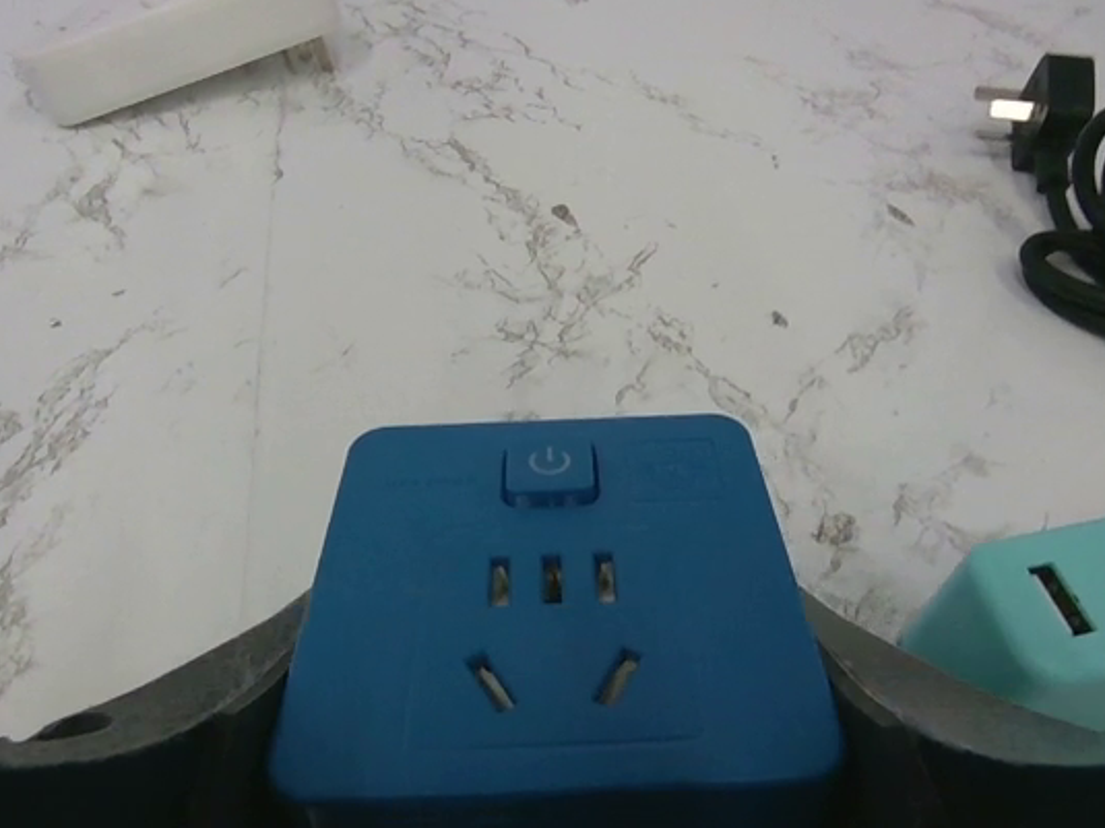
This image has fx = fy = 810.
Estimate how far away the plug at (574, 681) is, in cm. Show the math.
True size ≈ 5.9 cm
Opposite edges: (288, 681), (827, 681)
Apparent size = 827 - 288 = 539 px
Depth = focal length × true size / apparent size = 810 × 5.9 / 539 = 8.9 cm
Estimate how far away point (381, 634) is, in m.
0.092
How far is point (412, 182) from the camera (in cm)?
32.6
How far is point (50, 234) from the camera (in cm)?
31.0
